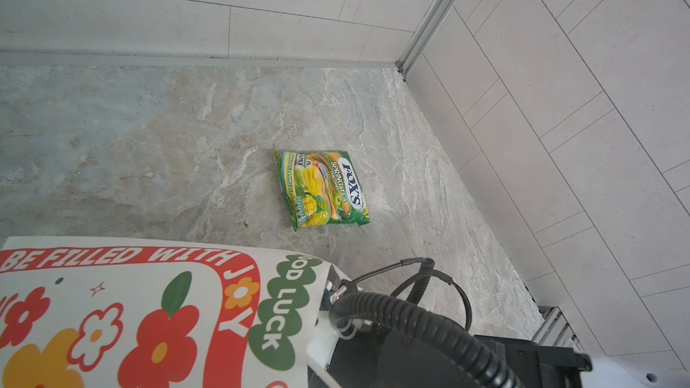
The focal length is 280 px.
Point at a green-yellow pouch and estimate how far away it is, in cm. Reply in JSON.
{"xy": [321, 190], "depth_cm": 45.3}
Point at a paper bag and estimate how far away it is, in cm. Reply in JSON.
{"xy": [122, 337], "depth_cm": 15.9}
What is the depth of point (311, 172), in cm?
45.8
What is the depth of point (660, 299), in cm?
57.3
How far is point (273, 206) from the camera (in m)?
0.443
